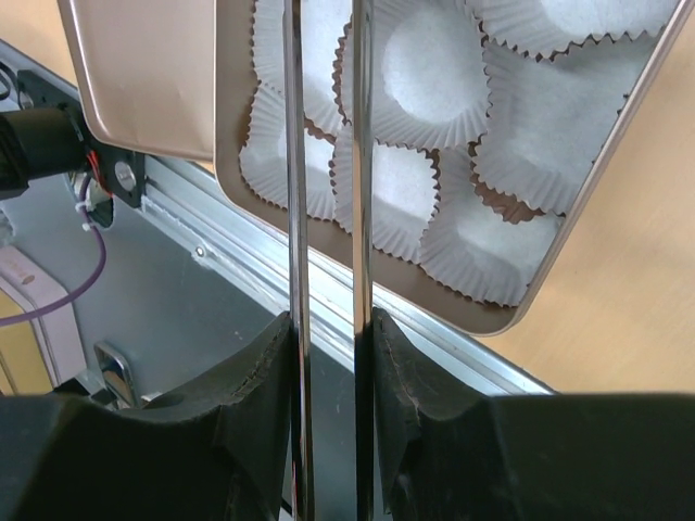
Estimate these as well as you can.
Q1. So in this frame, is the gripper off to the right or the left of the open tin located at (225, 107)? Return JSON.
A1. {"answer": "right"}

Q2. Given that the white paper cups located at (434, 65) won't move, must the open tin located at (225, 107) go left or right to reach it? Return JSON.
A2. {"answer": "right"}

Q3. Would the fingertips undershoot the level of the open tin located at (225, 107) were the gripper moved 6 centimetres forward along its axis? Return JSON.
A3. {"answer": true}

